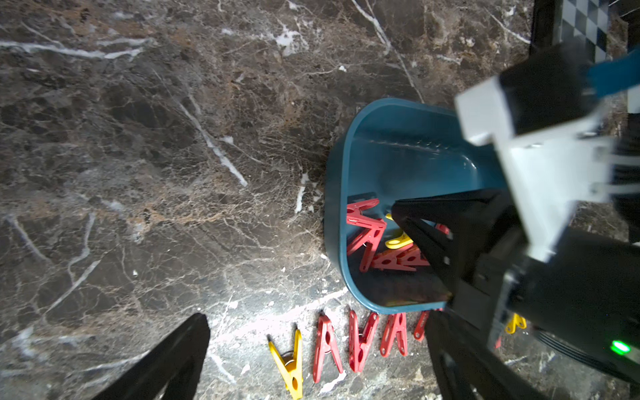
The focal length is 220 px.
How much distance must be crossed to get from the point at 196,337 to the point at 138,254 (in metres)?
0.134

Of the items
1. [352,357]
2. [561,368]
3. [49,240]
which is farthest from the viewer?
[561,368]

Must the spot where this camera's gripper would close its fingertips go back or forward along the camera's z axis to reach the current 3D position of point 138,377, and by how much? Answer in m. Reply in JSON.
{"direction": "back", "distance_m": 0.033}

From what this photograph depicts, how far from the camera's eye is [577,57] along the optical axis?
0.293ft

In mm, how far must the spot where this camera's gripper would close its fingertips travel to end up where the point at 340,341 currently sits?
173

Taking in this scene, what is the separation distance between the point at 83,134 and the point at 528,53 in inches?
22.53

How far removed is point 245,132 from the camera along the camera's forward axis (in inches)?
8.25

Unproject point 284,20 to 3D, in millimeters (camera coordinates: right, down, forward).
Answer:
(-30, -162, 224)

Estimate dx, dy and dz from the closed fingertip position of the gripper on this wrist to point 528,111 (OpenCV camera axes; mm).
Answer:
(95, -84, 4)

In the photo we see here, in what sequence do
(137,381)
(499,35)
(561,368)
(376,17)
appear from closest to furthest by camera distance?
1. (137,381)
2. (376,17)
3. (499,35)
4. (561,368)

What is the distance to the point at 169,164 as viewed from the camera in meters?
0.189

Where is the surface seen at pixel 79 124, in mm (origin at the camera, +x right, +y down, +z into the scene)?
(-178, -50, 170)

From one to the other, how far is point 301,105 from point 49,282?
0.785ft

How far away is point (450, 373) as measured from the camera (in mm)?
82

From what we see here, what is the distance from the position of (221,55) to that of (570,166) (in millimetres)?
255

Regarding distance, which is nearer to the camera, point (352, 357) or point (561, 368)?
point (352, 357)

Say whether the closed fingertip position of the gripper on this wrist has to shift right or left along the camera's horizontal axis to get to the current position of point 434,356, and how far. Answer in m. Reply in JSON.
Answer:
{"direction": "right", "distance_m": 0.048}

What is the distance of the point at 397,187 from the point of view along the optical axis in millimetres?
260

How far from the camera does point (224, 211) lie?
0.662 feet

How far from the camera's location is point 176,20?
0.193 meters

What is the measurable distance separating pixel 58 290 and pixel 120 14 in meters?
0.205

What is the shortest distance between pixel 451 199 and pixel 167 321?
0.245 metres

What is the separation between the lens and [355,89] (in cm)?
24.9

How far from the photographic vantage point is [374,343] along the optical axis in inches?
9.85

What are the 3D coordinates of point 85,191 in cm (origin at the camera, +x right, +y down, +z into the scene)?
(-17.4, -0.2, 17.0)

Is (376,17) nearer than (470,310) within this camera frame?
No

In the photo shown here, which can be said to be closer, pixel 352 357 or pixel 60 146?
pixel 60 146
